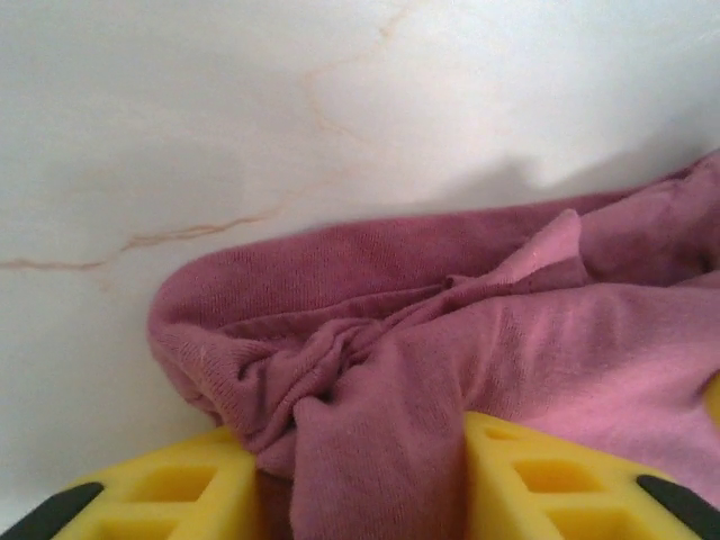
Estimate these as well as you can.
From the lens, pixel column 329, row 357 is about 8.1 cm away.
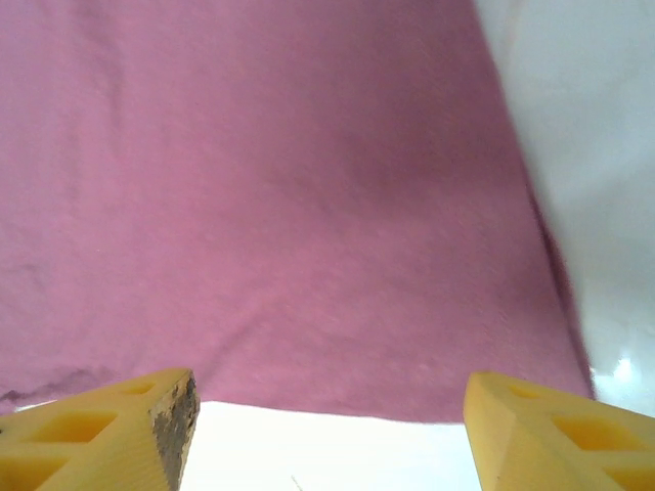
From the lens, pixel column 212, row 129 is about 15.6 cm away.
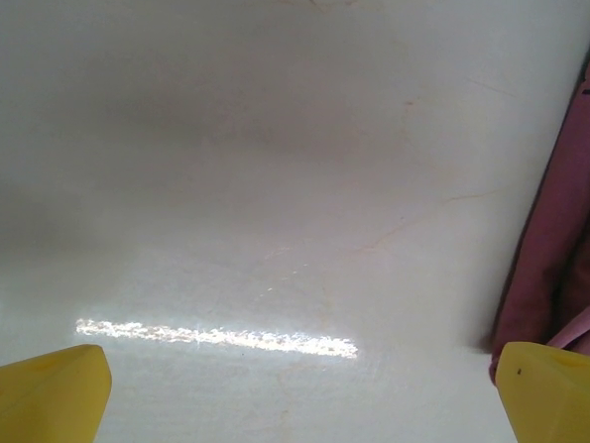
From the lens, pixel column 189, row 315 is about 13.7 cm away.
